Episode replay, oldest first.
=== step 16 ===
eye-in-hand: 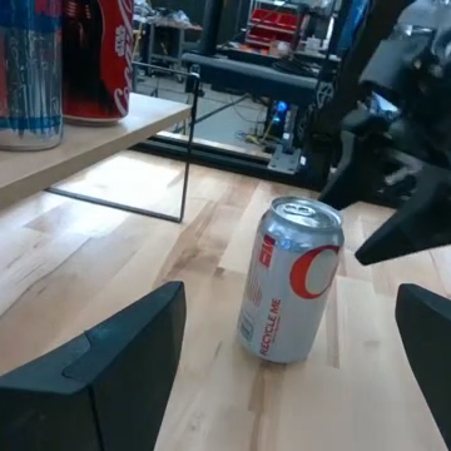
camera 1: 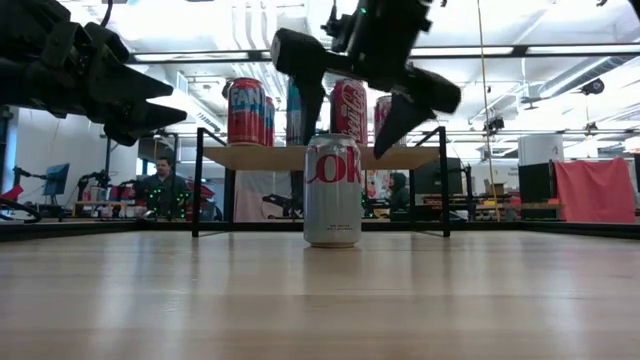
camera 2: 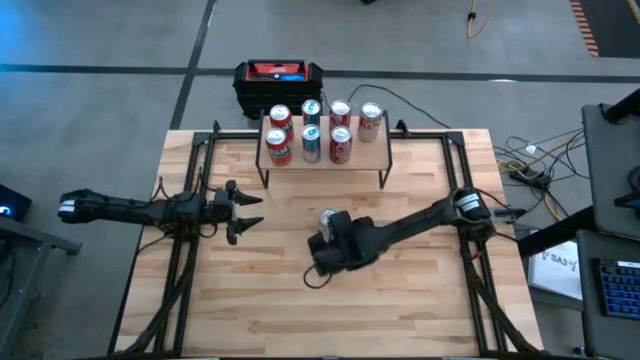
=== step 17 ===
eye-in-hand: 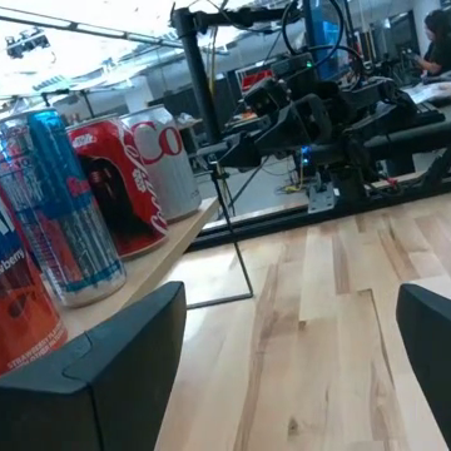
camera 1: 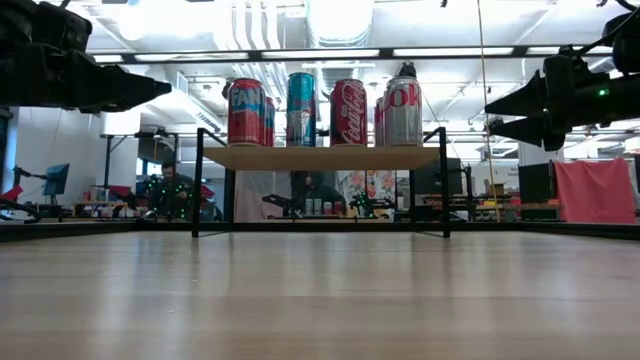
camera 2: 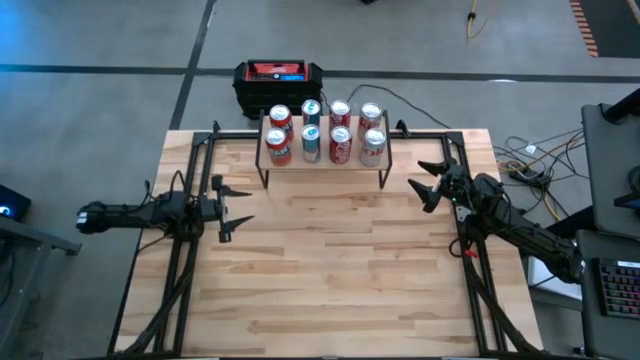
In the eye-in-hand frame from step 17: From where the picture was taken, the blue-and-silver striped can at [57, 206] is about 0.274 m away.
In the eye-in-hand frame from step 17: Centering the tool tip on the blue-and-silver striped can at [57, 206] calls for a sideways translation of 0.145 m to the left.
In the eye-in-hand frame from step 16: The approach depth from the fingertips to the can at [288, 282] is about 0.156 m.
